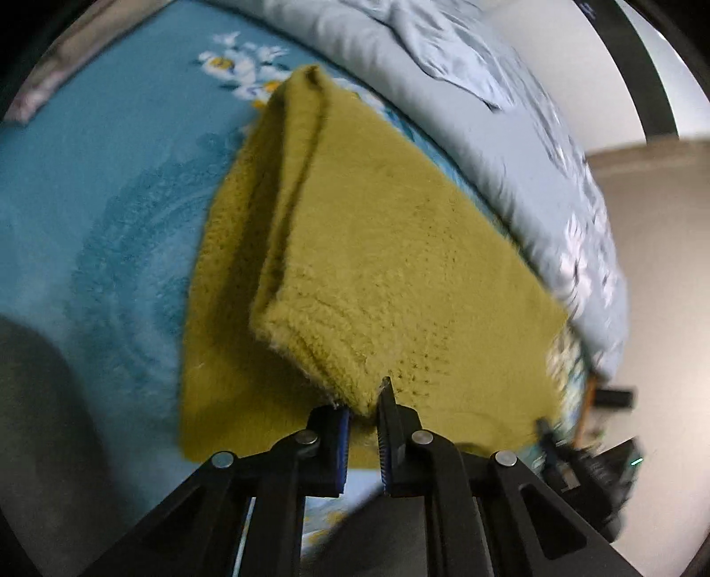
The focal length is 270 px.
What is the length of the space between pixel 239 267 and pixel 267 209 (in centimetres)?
3.6

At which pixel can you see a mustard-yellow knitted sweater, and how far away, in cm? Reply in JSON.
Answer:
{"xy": [391, 249], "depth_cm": 15.5}

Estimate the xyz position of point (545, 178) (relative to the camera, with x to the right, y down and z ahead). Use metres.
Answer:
(0.342, -0.242, 0.366)

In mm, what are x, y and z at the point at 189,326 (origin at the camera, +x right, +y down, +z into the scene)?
(-102, 9, 142)

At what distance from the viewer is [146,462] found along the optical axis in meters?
0.120

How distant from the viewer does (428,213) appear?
175 mm

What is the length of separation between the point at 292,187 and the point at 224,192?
0.058m

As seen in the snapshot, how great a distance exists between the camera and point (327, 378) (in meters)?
0.099

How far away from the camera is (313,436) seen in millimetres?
77

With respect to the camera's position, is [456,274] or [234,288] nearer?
[234,288]

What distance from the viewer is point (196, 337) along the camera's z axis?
141 millimetres

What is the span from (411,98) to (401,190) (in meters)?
0.165

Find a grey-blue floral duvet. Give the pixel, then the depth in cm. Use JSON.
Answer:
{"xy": [444, 89], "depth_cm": 23.5}

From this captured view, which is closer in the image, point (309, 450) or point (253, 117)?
point (309, 450)

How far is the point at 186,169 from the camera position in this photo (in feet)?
0.474

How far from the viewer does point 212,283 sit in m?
0.143

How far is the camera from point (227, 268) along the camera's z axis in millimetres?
143

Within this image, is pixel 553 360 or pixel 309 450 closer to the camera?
pixel 309 450

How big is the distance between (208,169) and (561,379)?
2.274 feet
